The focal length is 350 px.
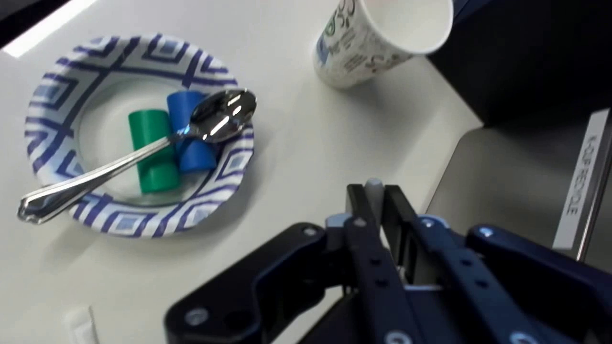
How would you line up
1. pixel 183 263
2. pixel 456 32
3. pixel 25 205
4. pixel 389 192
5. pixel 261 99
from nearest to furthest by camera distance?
pixel 389 192 < pixel 25 205 < pixel 183 263 < pixel 261 99 < pixel 456 32

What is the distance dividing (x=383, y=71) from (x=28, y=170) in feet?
0.933

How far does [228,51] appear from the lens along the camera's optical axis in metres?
0.320

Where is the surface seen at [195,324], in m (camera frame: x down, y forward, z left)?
(0.035, 0.081, 0.026)

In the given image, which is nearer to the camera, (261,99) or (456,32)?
(261,99)

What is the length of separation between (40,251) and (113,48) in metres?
0.154

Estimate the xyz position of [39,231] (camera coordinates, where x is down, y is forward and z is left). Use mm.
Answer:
(41, 250, 191)

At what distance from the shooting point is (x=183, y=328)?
0.259 ft

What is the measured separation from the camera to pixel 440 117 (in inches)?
15.91

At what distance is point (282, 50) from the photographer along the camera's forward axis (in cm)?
34.1

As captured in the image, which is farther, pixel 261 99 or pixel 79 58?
pixel 261 99

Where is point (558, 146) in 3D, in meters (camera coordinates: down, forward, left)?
(-0.021, 0.280, -0.199)

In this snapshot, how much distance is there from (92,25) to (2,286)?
0.665 ft

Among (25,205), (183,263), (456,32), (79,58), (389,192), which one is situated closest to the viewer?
(389,192)

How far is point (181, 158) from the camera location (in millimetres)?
269

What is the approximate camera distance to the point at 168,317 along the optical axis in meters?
0.082

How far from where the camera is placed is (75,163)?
252 millimetres

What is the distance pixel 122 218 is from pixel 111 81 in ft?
0.362

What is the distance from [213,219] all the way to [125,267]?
0.242 feet

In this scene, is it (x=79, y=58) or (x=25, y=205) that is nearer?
(x=25, y=205)

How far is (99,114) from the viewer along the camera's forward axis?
10.73 inches

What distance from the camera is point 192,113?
10.42 inches

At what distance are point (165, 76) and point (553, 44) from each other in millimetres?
339
